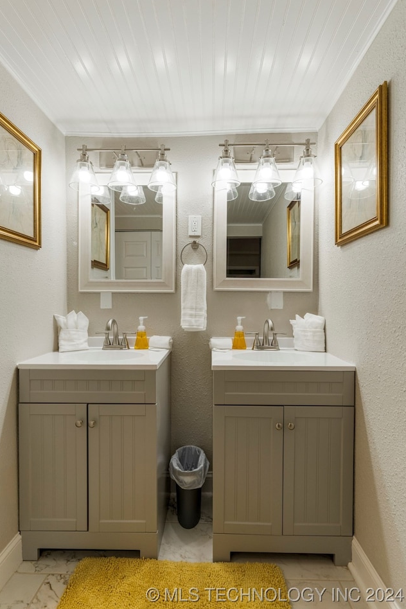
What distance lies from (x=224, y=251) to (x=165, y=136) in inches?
29.9

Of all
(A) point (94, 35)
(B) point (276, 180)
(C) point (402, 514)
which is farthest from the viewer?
(B) point (276, 180)

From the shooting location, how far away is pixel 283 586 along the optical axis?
1.25m

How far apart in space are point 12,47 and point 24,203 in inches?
23.5

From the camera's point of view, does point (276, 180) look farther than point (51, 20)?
Yes

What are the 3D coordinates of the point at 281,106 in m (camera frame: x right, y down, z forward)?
(0.41, -1.03, 1.67)

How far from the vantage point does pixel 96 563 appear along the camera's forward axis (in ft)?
4.47

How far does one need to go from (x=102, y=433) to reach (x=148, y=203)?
1.25m

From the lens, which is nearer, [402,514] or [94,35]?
[402,514]

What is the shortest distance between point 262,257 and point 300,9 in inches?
41.6

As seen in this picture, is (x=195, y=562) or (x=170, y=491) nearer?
(x=195, y=562)

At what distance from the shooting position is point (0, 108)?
52.5 inches

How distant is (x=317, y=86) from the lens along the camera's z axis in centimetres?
152

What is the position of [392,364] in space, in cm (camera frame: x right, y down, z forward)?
(63, 20, 108)

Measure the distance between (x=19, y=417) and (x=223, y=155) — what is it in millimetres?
1589

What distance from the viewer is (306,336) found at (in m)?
1.75

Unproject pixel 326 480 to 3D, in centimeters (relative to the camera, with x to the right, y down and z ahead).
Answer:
(52, 74, 136)

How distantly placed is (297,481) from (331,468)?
0.15m

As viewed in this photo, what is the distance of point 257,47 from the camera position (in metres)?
1.29

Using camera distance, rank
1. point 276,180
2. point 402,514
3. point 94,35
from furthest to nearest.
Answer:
point 276,180, point 94,35, point 402,514

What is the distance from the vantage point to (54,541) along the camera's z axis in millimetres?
1388

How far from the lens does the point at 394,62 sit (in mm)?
1077

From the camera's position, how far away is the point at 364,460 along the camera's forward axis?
127 cm
